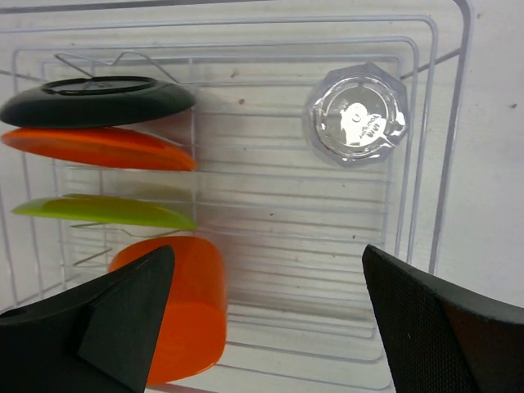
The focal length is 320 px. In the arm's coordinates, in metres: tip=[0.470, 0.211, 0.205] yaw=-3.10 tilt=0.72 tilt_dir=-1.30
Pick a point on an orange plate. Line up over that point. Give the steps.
Orange plate: at (111, 147)
Where the gripper would land: (303, 186)
Offset right in the picture ≈ -0.125 m
Offset up in the picture ≈ 0.041 m
Picture right, in the arm's axes = (cos(yaw), sin(yaw)) = (cos(-3.10), sin(-3.10)) = (-0.999, -0.042)
Picture up, in the arm's axes = (-sin(yaw), cos(yaw)) = (0.042, -0.999)
Move = offset right × picture right + offset up × picture up = -0.125 × (-0.999, -0.042) + 0.041 × (0.042, -0.999) = (0.127, -0.036) m
Goal = tip + move = (0.470, 0.211) + (0.127, -0.036) = (0.597, 0.175) m
Distance to move = √(0.127² + (-0.036)²) = 0.132 m
Lined up already (within 0.02 m)? 0.132 ≥ 0.02, so no
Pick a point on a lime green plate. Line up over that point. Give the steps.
Lime green plate: at (74, 206)
Where the gripper would land: (303, 186)
Offset right in the picture ≈ -0.150 m
Offset up in the picture ≈ -0.001 m
Picture right, in the arm's axes = (cos(yaw), sin(yaw)) = (cos(-3.10), sin(-3.10)) = (-0.999, -0.042)
Picture up, in the arm's axes = (-sin(yaw), cos(yaw)) = (0.042, -0.999)
Move = offset right × picture right + offset up × picture up = -0.150 × (-0.999, -0.042) + (-0.001) × (0.042, -0.999) = (0.150, 0.007) m
Goal = tip + move = (0.470, 0.211) + (0.150, 0.007) = (0.620, 0.218) m
Distance to move = √(0.150² + 0.007²) = 0.150 m
Lined up already (within 0.02 m)? 0.150 ≥ 0.02, so no
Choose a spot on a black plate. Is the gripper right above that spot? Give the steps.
Black plate: at (101, 101)
Where the gripper would land: (303, 186)
Offset right in the picture ≈ -0.129 m
Offset up in the picture ≈ 0.072 m
Picture right, in the arm's axes = (cos(yaw), sin(yaw)) = (cos(-3.10), sin(-3.10)) = (-0.999, -0.042)
Picture up, in the arm's axes = (-sin(yaw), cos(yaw)) = (0.042, -0.999)
Move = offset right × picture right + offset up × picture up = -0.129 × (-0.999, -0.042) + 0.072 × (0.042, -0.999) = (0.132, -0.067) m
Goal = tip + move = (0.470, 0.211) + (0.132, -0.067) = (0.602, 0.144) m
Distance to move = √(0.132² + (-0.067)²) = 0.148 m
Lined up (within 0.02 m)? 0.148 ≥ 0.02, so no
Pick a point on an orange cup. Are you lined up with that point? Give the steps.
Orange cup: at (191, 336)
Where the gripper would land: (303, 186)
Offset right in the picture ≈ -0.076 m
Offset up in the picture ≈ -0.107 m
Picture right, in the arm's axes = (cos(yaw), sin(yaw)) = (cos(-3.10), sin(-3.10)) = (-0.999, -0.042)
Picture up, in the arm's axes = (-sin(yaw), cos(yaw)) = (0.042, -0.999)
Move = offset right × picture right + offset up × picture up = -0.076 × (-0.999, -0.042) + (-0.107) × (0.042, -0.999) = (0.071, 0.110) m
Goal = tip + move = (0.470, 0.211) + (0.071, 0.110) = (0.541, 0.321) m
Distance to move = √(0.071² + 0.110²) = 0.131 m
Lined up (within 0.02 m)? 0.131 ≥ 0.02, so no
